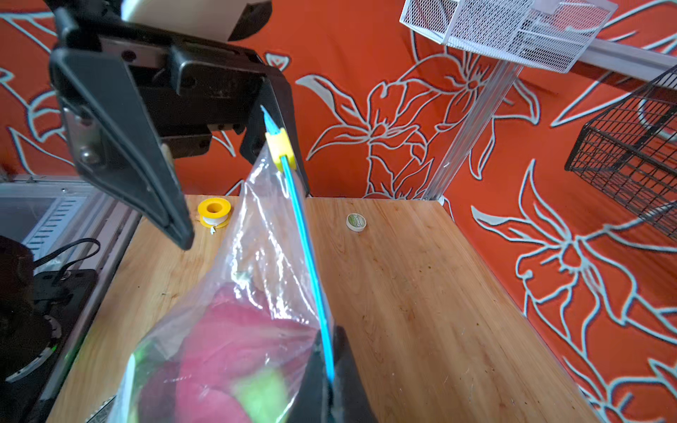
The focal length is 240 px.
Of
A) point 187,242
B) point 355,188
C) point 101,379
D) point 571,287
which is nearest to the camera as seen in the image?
point 187,242

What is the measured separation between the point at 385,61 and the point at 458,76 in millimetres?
177

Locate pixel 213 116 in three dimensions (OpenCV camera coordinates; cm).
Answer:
(-8.4, -5.9, 16.8)

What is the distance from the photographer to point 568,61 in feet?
1.204

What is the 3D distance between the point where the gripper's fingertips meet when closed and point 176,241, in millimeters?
81

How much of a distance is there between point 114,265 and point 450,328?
56.1 cm

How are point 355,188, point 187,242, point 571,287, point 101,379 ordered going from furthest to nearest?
point 355,188 > point 571,287 > point 101,379 > point 187,242

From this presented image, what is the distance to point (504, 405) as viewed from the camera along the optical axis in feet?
1.133

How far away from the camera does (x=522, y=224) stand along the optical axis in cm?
49.3

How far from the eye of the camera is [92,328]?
12.01 inches

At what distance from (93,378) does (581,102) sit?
31.48 inches

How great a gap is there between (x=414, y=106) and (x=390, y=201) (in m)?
0.223

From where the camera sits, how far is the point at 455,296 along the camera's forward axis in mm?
462

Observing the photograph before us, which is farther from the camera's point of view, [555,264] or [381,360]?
[555,264]

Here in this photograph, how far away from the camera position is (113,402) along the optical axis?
0.252m

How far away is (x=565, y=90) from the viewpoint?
428mm

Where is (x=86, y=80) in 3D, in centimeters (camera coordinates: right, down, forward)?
(-9.7, -4.7, 9.4)

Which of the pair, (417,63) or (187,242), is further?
(417,63)

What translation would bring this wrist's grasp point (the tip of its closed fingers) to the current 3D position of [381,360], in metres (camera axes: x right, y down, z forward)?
(0.074, 0.164, 0.258)

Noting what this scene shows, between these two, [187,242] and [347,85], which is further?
[347,85]

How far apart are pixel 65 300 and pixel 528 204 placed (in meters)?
0.785

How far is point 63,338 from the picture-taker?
290 millimetres

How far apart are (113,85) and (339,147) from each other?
48.8 cm

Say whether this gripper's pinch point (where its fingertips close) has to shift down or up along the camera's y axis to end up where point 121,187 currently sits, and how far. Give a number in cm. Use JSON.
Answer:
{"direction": "up", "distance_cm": 6.0}

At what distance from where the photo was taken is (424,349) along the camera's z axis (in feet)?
1.241

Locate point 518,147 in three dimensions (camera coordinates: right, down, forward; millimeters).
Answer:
(398, -118, 504)

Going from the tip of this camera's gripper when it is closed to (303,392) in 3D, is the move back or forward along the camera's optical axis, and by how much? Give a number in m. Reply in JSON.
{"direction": "back", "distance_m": 0.031}
